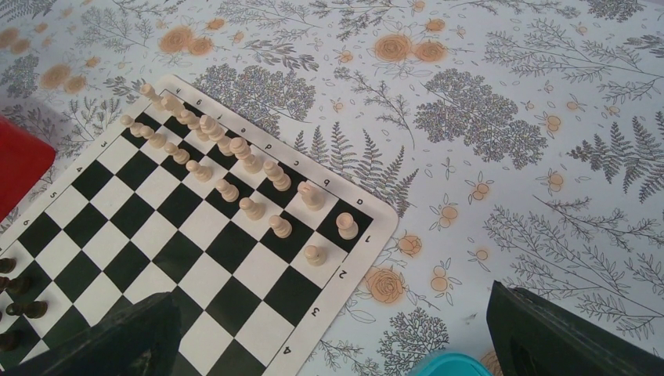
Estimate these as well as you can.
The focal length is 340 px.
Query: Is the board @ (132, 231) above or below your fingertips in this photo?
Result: above
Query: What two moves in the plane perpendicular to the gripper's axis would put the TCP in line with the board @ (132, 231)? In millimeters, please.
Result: 207 millimeters to the left; 107 millimeters down
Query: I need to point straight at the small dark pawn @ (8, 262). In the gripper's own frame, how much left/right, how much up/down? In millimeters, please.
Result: 334 millimeters to the left; 137 millimeters down
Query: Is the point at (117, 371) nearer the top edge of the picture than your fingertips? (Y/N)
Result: N
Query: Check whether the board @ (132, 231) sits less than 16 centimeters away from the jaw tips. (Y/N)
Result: N
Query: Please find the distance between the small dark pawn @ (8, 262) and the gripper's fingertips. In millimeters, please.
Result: 409 millimeters
